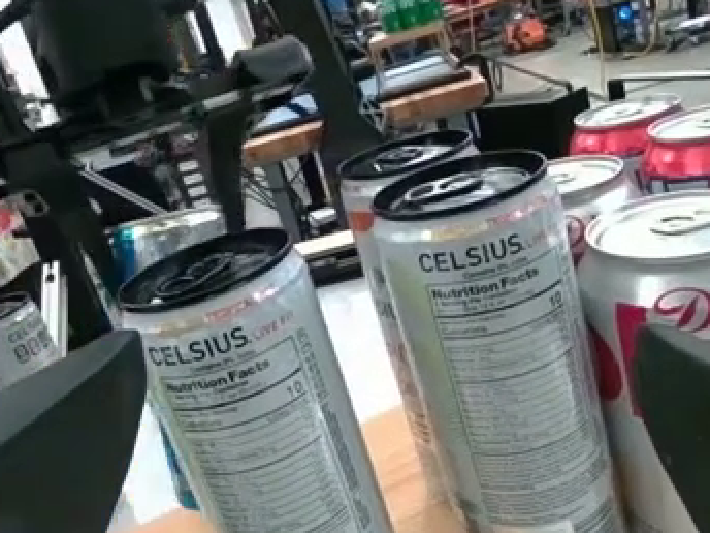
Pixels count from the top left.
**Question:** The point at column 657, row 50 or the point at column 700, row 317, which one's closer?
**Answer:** point at column 700, row 317

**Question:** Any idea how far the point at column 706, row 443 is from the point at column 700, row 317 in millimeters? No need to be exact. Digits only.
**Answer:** 115

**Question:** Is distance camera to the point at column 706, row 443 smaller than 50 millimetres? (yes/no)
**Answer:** no

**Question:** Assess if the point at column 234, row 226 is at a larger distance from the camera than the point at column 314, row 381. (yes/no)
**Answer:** yes

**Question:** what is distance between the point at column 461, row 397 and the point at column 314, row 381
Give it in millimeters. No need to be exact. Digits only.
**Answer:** 47

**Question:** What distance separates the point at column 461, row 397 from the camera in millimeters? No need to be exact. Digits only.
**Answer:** 205

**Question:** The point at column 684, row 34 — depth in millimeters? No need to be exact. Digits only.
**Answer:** 3789

